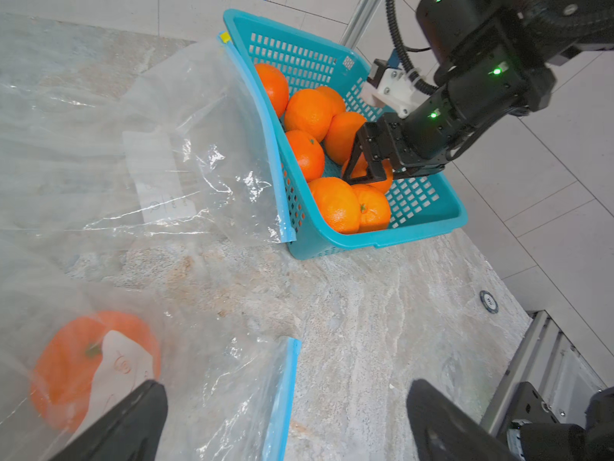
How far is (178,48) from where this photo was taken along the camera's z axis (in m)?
0.424

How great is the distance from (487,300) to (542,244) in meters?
0.170

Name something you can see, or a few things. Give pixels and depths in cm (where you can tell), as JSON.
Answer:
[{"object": "basket", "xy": [347, 239], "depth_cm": 24.4}, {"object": "orange", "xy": [88, 367]}, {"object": "spare bag", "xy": [168, 159]}]

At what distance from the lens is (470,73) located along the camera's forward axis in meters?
0.248

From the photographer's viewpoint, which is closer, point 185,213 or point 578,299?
point 185,213

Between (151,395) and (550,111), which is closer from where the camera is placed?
(151,395)

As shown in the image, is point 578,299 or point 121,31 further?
point 578,299

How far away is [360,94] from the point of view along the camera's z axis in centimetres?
47.5

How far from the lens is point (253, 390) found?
23.1cm

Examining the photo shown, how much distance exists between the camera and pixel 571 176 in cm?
47.8

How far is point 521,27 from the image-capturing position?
0.218 meters

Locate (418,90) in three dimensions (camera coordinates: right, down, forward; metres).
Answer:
(0.135, -0.161, 0.331)

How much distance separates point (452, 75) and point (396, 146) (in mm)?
77

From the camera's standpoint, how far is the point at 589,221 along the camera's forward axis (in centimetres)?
47.7

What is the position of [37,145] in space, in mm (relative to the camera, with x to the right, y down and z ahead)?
(-272, -80, 243)

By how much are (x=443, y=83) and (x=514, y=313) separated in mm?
435

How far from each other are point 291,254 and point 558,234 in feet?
1.696

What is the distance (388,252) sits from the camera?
418 millimetres
